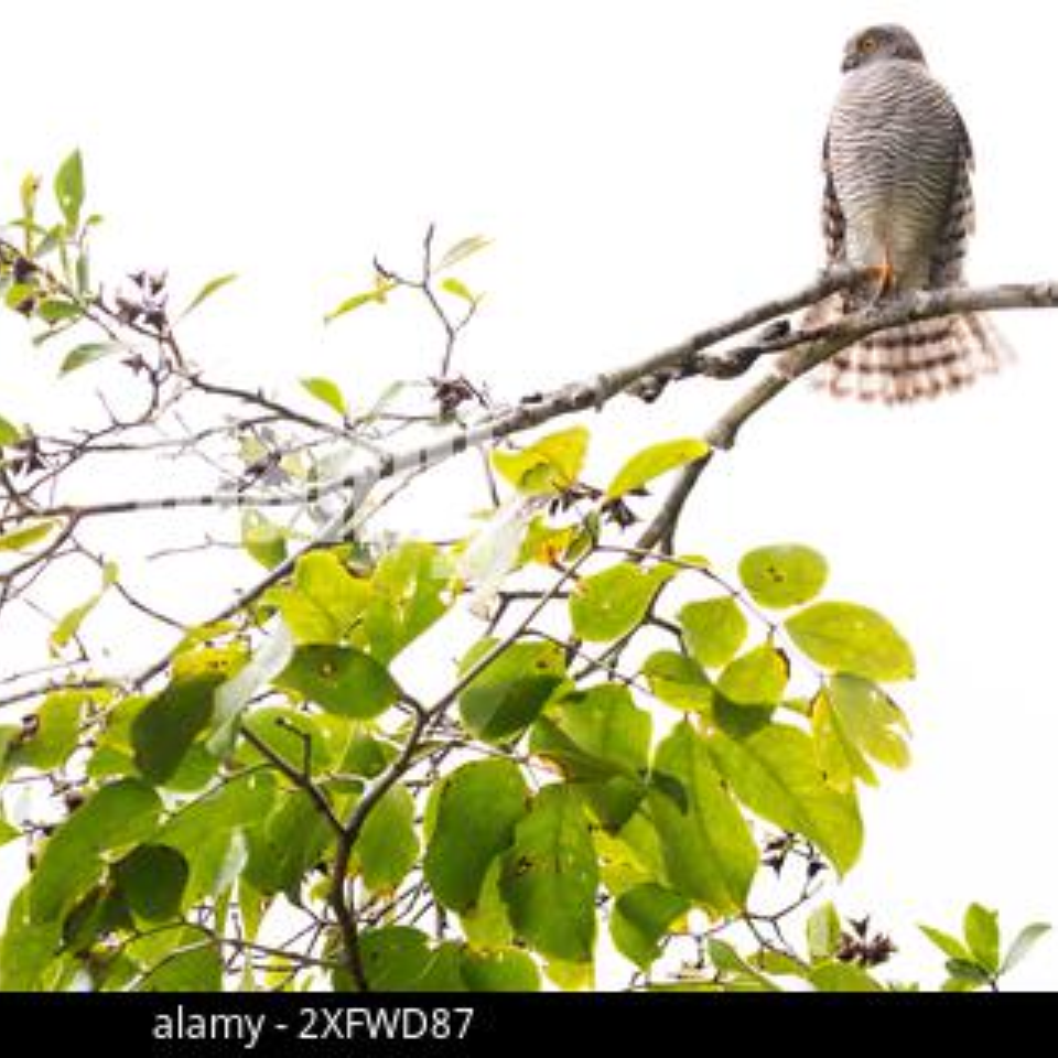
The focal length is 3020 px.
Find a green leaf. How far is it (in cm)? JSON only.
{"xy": [699, 824], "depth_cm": 213.7}
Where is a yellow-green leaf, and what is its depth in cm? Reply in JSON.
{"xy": [851, 639], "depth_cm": 211.4}
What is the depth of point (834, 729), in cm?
212.4
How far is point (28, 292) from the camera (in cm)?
260.5
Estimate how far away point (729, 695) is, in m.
2.11
